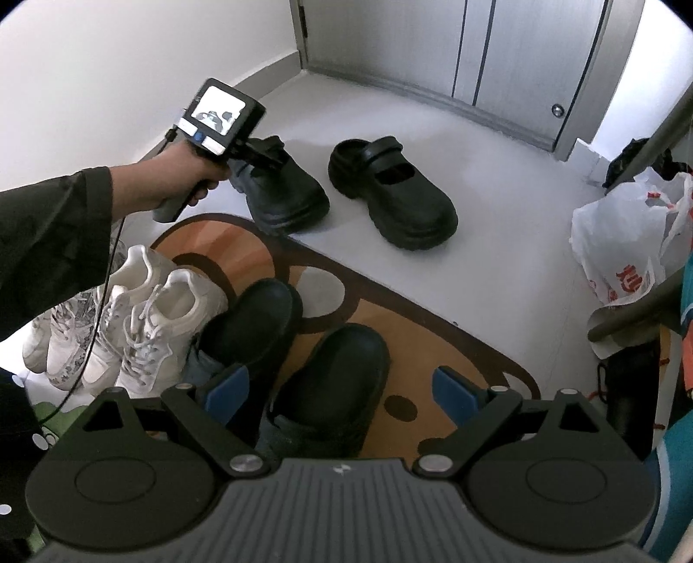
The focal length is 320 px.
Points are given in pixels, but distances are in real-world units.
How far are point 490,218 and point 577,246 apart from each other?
16.7 cm

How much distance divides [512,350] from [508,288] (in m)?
0.09

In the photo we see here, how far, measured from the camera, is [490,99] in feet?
1.83

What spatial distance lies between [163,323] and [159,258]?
0.13 m

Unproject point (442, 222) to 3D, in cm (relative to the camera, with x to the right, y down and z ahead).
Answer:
(12.9, -9.7, 41.3)

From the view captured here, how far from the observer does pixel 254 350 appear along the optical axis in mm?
364

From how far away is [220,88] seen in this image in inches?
10.56

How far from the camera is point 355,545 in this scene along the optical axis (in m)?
0.04

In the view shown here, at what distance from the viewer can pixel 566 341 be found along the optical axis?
0.39 metres

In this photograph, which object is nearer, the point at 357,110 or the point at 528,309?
the point at 528,309

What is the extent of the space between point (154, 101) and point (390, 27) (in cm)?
53.0

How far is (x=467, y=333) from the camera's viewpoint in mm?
403

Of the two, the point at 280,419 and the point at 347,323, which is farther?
the point at 347,323

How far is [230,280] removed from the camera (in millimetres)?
453

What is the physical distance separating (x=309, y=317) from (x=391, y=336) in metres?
0.11

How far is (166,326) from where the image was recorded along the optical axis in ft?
1.09

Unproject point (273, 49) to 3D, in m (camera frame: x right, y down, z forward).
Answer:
(-0.189, -0.628, 0.634)

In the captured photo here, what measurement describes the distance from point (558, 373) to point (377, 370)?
26.2 cm

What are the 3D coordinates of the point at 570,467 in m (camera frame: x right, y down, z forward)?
(0.046, 0.035, 0.047)

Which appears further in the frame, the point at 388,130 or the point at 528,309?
the point at 388,130

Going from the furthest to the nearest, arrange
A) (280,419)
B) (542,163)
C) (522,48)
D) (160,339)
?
(542,163)
(522,48)
(160,339)
(280,419)

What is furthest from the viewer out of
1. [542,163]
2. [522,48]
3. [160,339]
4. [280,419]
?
[542,163]

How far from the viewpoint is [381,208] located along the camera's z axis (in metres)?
0.44
